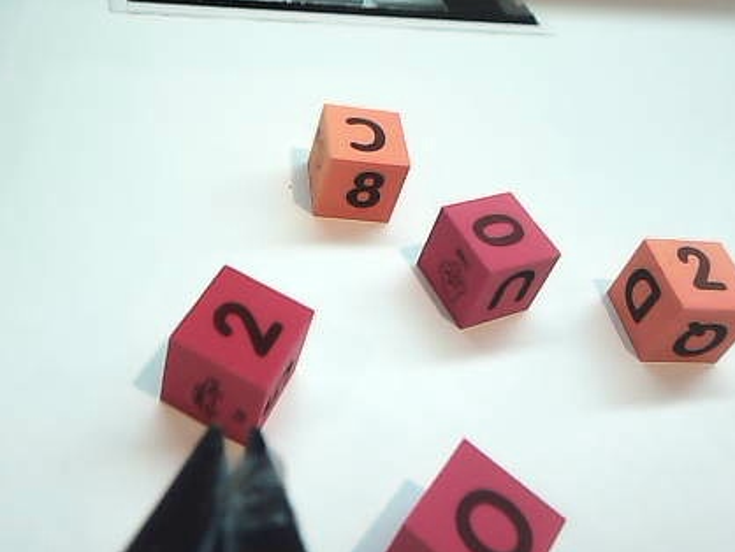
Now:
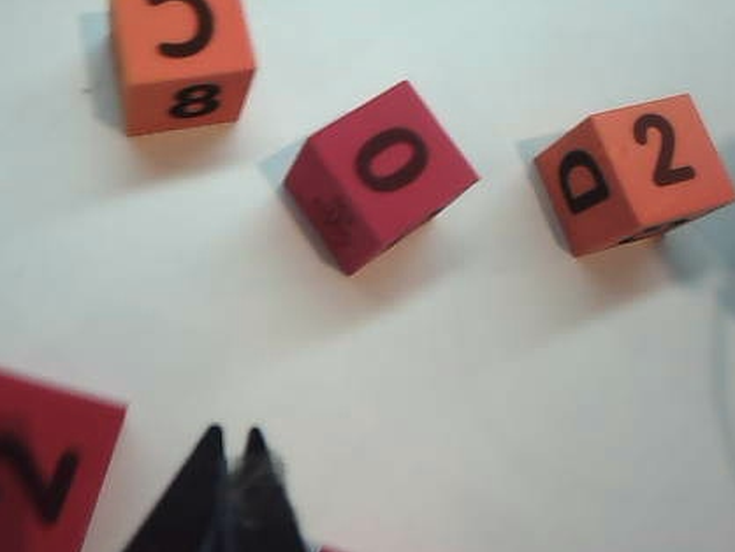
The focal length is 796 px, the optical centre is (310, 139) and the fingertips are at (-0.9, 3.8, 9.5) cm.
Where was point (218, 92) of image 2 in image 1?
[382, 184]
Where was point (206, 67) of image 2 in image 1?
[379, 159]
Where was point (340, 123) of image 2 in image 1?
[463, 204]
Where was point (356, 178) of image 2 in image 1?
[473, 234]
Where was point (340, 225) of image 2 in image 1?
[458, 278]
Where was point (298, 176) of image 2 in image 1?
[428, 250]
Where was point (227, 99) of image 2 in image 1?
[385, 194]
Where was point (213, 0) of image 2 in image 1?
[386, 129]
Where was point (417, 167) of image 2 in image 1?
[516, 237]
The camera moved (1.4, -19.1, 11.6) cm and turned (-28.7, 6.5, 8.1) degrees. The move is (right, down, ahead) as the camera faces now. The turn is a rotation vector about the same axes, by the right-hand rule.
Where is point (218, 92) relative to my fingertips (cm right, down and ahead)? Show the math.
Match in image 1: (382, 184)
Lens distortion: small
Corrected for the turn = (382, 184) rotated by (28.7, -6.5, -8.1) degrees = (268, -244)
Disparity in y = -244 - 92 = -336 px
Pixels from centre = -244 - 139 = -383 px
Depth = (focal length · move down - pixels from centre · move ahead) / disparity = (796 · (-19.1) - (-383) · 11.6) / (-336) = (-15203.6 - (-4442.8)) / (-336) = -10760.8 / (-336) = 32.0 cm
Right of the camera = (x - centre x) · depth / focal length = (218 - 310) · 32.0 / 796 = -3.7 cm
Down from the camera = (y - centre y) · depth / focal length = (92 - 139) · 32.0 / 796 = -1.9 cm
From the fingertips = (right, down, depth) - fingertips = (-3.7, -1.9, 32.0) - (-0.9, 3.8, 9.5) = (-2.8, -5.7, 22.5) cm
Between the fingers? no
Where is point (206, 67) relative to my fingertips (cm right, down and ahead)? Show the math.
Match in image 1: (379, 159)
Lens distortion: small
Corrected for the turn = (379, 159) rotated by (28.7, -6.5, -8.1) degrees = (261, -274)
Disparity in y = -274 - 67 = -341 px
Pixels from centre = -274 - 139 = -413 px
Depth = (focal length · move down - pixels from centre · move ahead) / disparity = (796 · (-19.1) - (-413) · 11.6) / (-341) = (-15203.6 - (-4790.8)) / (-341) = -10412.8 / (-341) = 30.5 cm
Right of the camera = (x - centre x) · depth / focal length = (206 - 310) · 30.5 / 796 = -4.0 cm
Down from the camera = (y - centre y) · depth / focal length = (67 - 139) · 30.5 / 796 = -2.8 cm
From the fingertips = (right, down, depth) - fingertips = (-4.0, -2.8, 30.5) - (-0.9, 3.8, 9.5) = (-3.1, -6.6, 21.0) cm
Between the fingers? no
